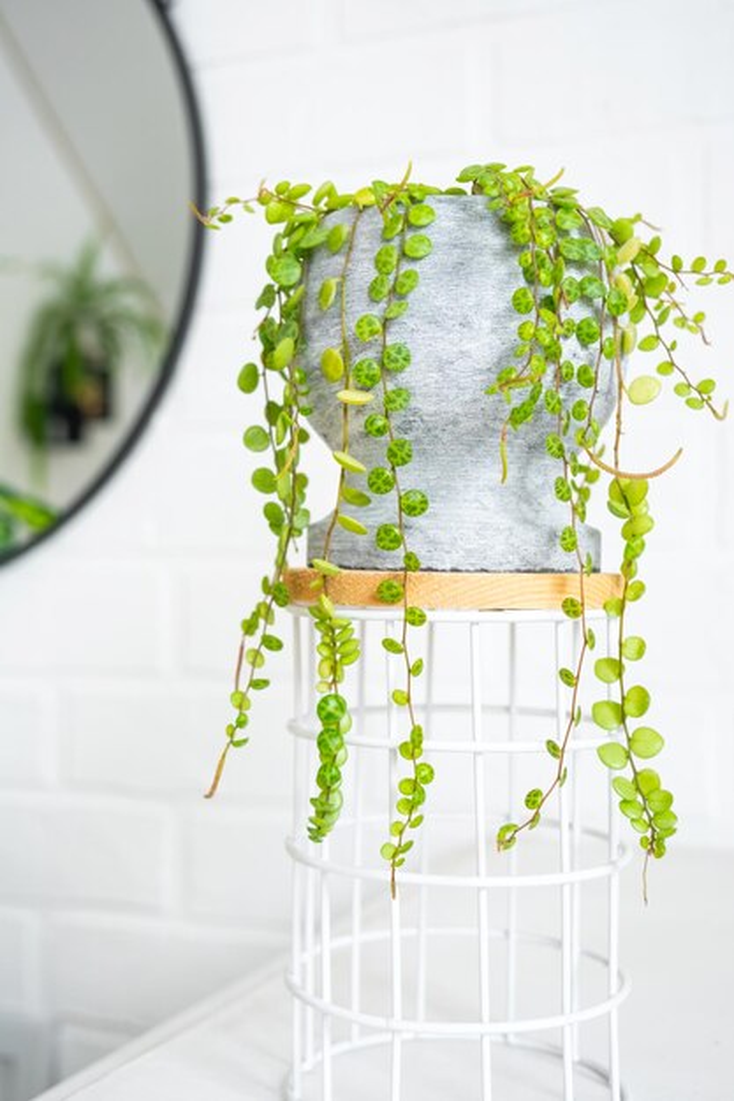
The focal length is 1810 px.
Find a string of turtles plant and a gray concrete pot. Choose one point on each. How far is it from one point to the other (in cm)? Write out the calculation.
String of turtles plant: at (543, 380), depth: about 58.7 cm
Gray concrete pot: at (446, 403), depth: about 58.5 cm
Offset in the image plane: about 3.2 cm
Depth offset = 58.7 - 58.5 = 0.2 cm
Straight-line distance = sqrt(offset in the image plane^2 + depth offset^2) = sqrt(3.2^2 + 0.2^2) = 3.2 cm
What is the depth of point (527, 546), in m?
0.594
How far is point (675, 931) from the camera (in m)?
0.819
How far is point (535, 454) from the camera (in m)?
0.600
